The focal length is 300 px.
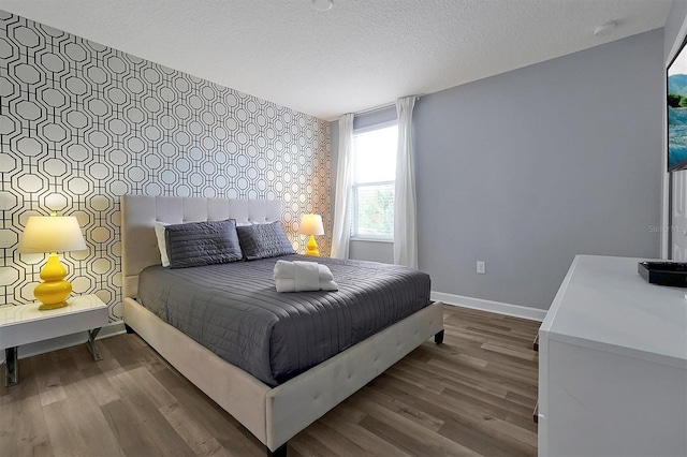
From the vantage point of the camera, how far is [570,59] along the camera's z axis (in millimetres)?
2721

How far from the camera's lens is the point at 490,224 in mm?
3209

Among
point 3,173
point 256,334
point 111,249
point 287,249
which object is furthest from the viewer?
point 287,249

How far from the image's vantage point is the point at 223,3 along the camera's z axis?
80.4 inches

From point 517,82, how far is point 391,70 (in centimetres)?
127

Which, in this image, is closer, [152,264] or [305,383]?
[305,383]

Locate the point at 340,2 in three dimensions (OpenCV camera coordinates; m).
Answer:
(-0.02, -1.54, 2.04)

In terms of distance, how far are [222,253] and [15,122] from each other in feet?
5.64

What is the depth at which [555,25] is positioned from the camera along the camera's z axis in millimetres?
2293

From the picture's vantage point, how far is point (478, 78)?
3.20m

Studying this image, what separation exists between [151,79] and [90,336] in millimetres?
2288

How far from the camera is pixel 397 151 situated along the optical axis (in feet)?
12.3

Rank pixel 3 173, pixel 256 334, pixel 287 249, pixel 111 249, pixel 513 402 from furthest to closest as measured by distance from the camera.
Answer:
pixel 287 249
pixel 111 249
pixel 3 173
pixel 513 402
pixel 256 334

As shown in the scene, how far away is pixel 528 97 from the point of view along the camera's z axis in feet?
9.64

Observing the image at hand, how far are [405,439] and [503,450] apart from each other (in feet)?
1.43

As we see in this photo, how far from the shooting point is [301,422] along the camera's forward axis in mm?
1343

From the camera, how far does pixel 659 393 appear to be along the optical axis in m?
0.63

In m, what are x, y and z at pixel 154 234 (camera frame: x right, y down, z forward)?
(-1.76, 0.05, 2.78)

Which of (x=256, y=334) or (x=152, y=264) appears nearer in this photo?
(x=256, y=334)

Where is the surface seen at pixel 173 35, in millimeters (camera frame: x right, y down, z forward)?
(-1363, -1544, 2400)

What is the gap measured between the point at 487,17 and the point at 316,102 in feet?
7.16

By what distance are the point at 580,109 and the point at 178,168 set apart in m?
3.85

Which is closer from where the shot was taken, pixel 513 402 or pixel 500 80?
pixel 513 402
